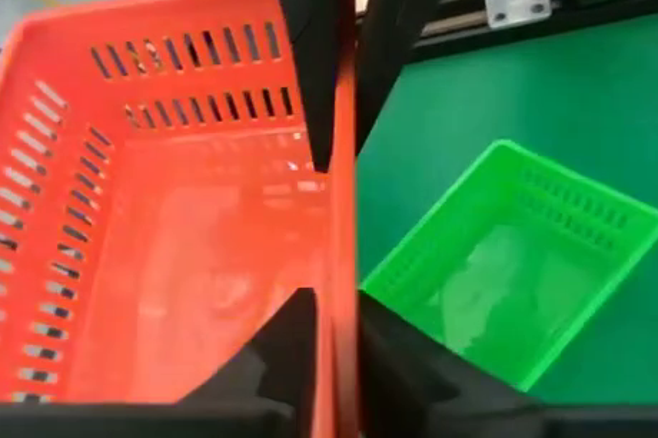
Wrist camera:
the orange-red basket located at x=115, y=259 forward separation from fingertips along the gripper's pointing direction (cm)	9.2
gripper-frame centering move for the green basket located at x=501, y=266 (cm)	right 14.1 / down 8.0
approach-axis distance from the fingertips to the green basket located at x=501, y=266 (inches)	8.2
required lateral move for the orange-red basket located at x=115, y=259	left
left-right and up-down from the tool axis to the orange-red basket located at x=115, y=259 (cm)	left 8.8 / down 2.5
